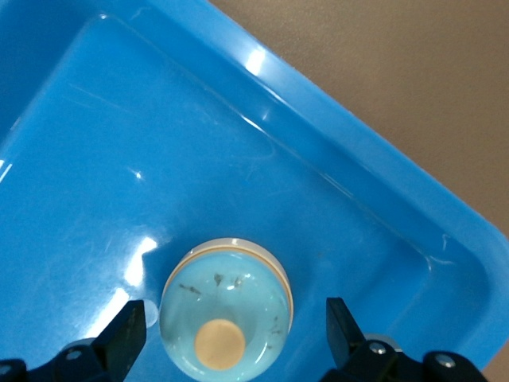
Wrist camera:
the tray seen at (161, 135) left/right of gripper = left
